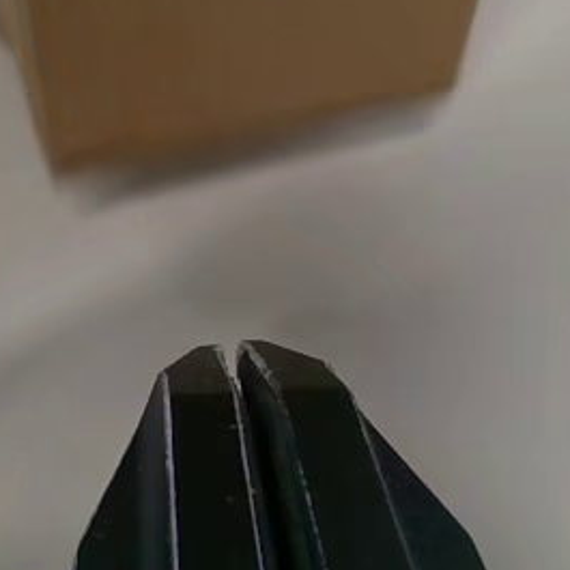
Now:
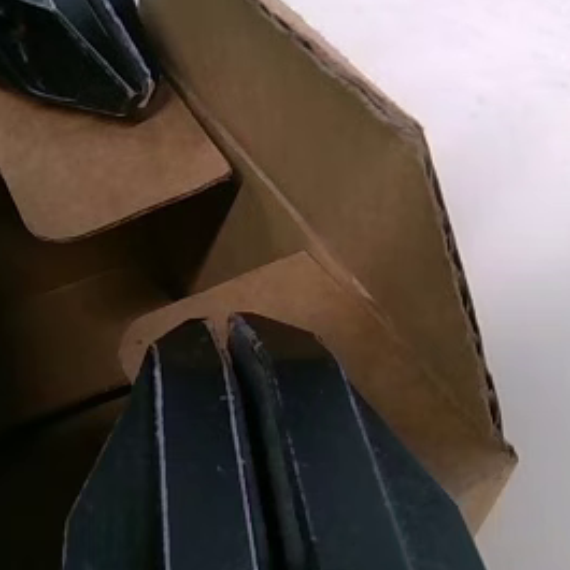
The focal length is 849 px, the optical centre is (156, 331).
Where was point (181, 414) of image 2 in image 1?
on the gripper
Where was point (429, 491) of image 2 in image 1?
on the gripper
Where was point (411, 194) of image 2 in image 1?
moved
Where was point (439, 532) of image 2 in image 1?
on the gripper
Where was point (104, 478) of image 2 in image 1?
on the gripper
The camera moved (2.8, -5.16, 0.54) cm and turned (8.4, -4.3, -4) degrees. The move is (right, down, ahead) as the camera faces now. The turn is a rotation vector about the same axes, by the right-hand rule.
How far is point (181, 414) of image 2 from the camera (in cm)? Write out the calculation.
In image 1: it moves with the camera, so can't triangulate
Depth ≈ 7.2 cm
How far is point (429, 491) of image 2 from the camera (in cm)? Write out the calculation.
In image 1: it moves with the camera, so can't triangulate
Depth ≈ 6.8 cm
